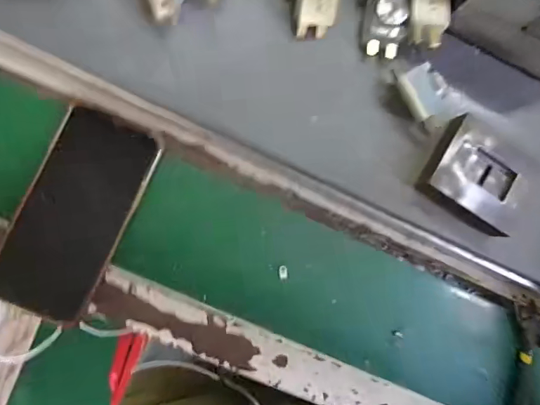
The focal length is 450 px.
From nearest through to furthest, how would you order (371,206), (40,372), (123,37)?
(123,37) < (371,206) < (40,372)

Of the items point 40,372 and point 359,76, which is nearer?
point 359,76

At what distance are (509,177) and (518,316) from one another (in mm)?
138

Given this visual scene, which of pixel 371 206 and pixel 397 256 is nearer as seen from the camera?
pixel 371 206

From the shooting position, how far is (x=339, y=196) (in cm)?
37.1

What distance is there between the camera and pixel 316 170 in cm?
36.4

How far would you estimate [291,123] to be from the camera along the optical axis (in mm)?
356

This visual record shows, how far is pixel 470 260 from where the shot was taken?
376 millimetres

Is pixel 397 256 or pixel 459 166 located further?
pixel 397 256

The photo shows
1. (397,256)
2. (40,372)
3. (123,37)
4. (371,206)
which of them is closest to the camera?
(123,37)

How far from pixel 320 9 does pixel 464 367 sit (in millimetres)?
336

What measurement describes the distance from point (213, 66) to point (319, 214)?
14.8 cm

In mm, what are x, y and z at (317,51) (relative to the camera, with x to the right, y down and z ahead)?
(37, -118, 351)

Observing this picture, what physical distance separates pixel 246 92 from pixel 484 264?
0.246 meters

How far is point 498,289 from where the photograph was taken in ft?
1.304

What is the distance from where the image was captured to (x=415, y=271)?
1.350ft

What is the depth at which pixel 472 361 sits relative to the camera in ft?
1.340

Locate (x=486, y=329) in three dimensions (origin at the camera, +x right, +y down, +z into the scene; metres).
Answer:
(0.197, 0.116, 0.406)

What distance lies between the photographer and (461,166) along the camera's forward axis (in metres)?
0.343

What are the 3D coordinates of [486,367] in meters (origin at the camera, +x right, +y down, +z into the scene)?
(0.199, 0.151, 0.406)

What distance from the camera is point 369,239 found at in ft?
1.301

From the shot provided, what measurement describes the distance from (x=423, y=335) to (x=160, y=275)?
0.806ft

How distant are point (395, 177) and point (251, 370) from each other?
0.643ft
